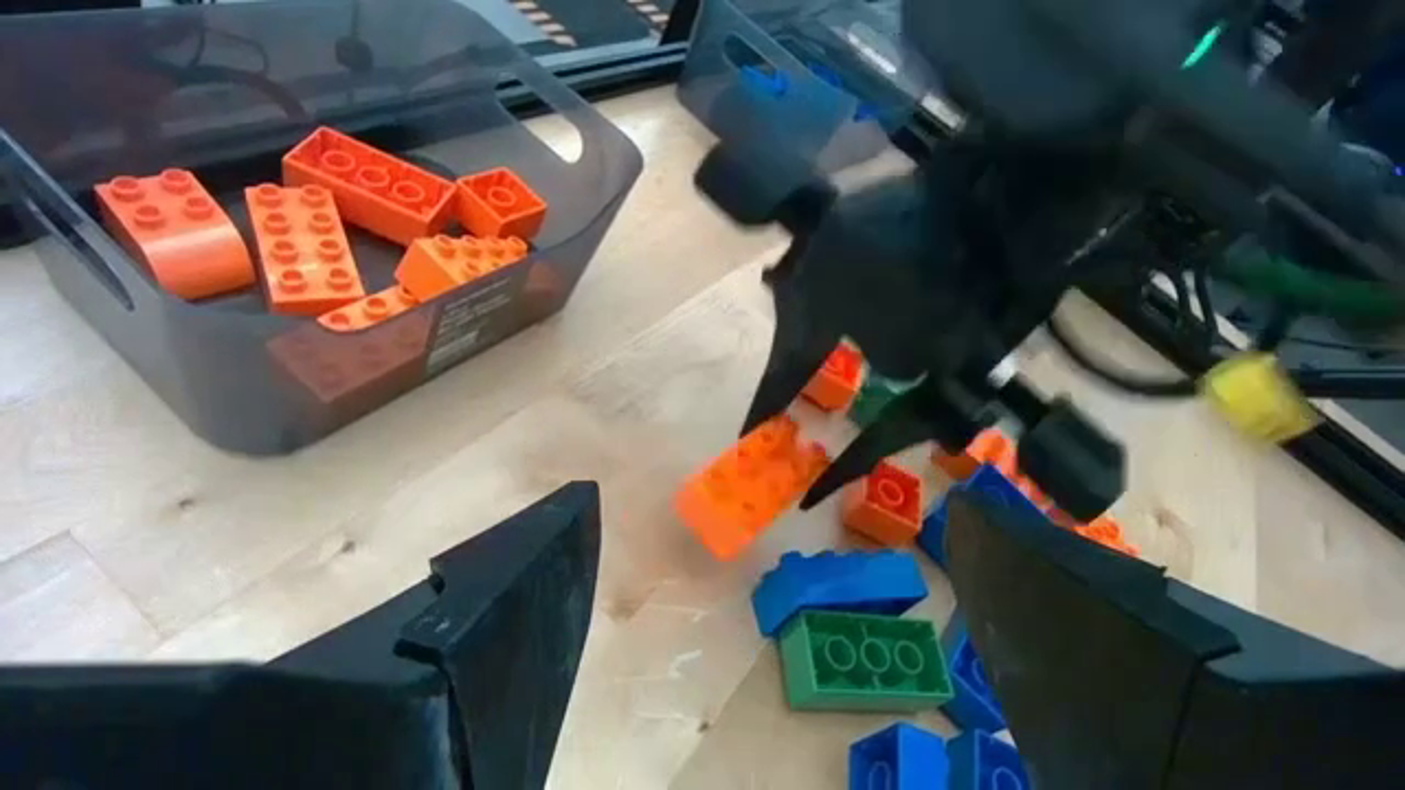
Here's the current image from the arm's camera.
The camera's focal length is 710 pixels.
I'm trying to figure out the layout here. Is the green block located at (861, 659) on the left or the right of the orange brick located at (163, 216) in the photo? Right
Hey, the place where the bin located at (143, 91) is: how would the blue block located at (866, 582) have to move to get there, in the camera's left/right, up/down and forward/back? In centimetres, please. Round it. Left 27 cm / up 19 cm / back 3 cm
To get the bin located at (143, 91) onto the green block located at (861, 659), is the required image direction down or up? Down
